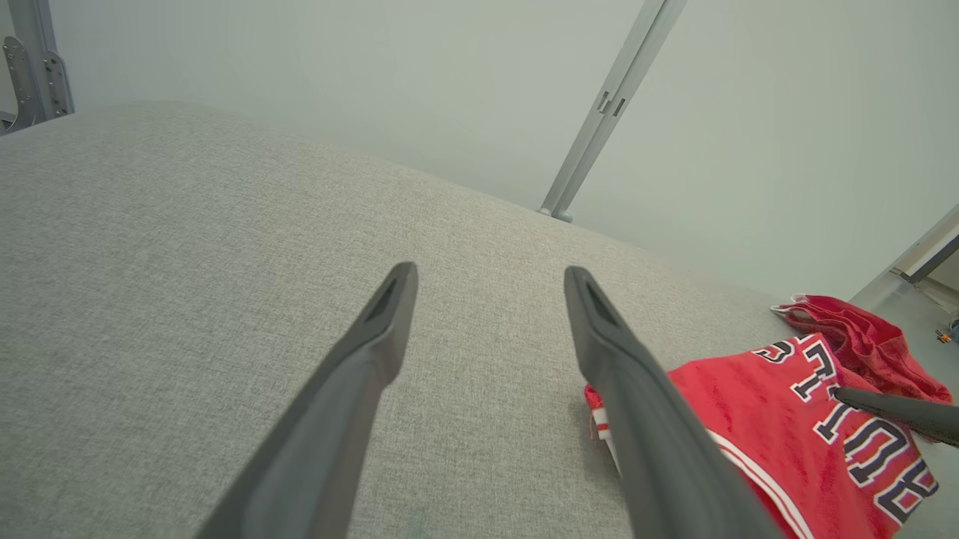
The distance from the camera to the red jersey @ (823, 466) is 213mm.
